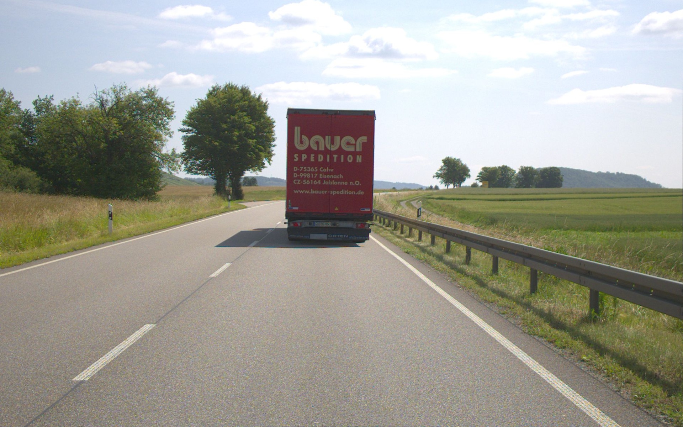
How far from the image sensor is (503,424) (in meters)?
8.05

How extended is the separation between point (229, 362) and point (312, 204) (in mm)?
23624

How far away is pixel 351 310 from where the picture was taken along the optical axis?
15.8 m

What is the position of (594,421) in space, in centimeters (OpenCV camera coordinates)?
(172, 142, 820)

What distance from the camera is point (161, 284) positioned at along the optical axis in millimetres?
19595

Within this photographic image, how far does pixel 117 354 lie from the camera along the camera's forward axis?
11248 millimetres

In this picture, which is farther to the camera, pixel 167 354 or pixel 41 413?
pixel 167 354

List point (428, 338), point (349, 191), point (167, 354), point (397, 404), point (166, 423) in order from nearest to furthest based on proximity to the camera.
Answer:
point (166, 423), point (397, 404), point (167, 354), point (428, 338), point (349, 191)

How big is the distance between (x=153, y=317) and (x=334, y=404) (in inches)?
243

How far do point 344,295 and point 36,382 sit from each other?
8.64m

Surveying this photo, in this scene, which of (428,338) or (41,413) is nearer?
(41,413)

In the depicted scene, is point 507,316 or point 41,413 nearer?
point 41,413

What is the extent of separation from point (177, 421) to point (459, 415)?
1.91 metres

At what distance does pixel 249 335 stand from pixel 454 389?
3.91 meters

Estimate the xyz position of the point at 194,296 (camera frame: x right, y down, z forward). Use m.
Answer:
(-2.08, 1.24, 17.45)

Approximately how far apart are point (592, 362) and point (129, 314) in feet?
20.5

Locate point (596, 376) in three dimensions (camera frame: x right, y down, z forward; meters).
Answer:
(2.18, 1.41, 10.33)

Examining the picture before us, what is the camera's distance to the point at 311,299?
1718cm

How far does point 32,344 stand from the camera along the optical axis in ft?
39.4

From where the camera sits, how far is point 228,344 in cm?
1224

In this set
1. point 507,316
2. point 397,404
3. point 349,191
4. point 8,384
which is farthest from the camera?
point 349,191

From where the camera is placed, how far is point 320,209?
114 ft

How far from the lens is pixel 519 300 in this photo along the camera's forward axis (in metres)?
17.1
